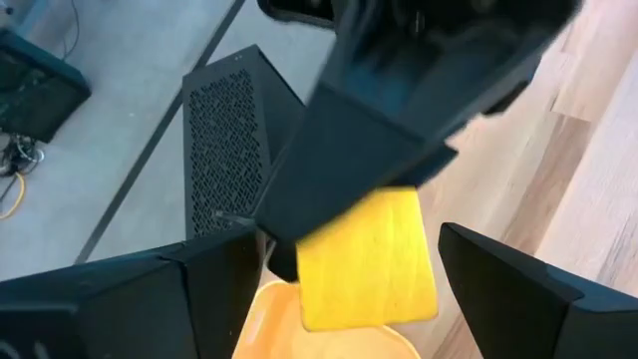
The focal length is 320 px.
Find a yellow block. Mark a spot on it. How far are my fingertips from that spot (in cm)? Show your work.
Where the fingertips would meet: at (352, 239), depth ~ 11.0 cm
Yellow block: at (366, 278), depth ~ 8.9 cm
Forward = object depth - fingertip depth = 8.9 - 11.0 = -2.1 cm
Right of the fingertips ~ 0.2 cm
Down from the fingertips ~ 0.7 cm
Distance = sqrt(forward**2 + right**2 + down**2) = sqrt((-2.1)**2 + 0.2**2 + 0.7**2) = 2.2 cm
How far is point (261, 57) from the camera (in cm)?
84.7
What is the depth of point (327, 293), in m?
0.090
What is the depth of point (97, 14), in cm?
229.8
